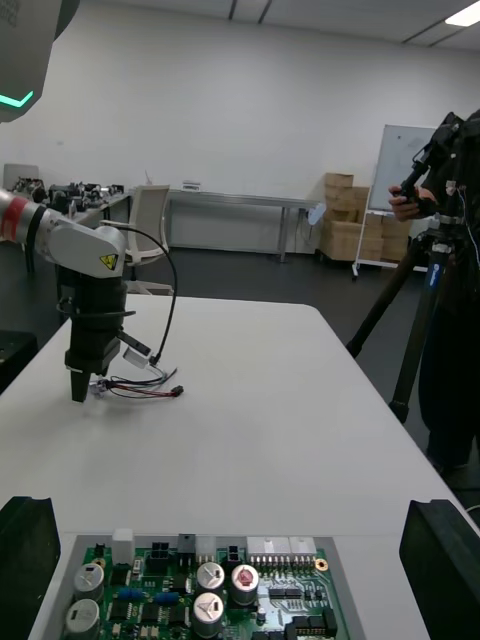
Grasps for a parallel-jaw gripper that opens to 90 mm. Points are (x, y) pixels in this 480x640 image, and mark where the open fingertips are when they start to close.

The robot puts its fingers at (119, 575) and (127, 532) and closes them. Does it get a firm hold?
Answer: Yes

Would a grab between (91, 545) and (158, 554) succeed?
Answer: Yes

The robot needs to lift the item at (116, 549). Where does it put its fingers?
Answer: [[99, 538], [148, 571]]

